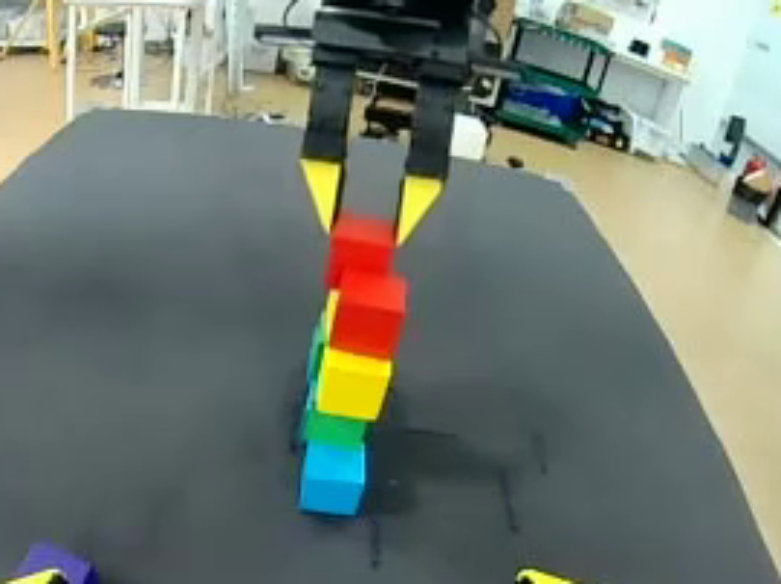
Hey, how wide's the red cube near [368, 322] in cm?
3.1 cm
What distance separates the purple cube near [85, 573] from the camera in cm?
24.0 cm
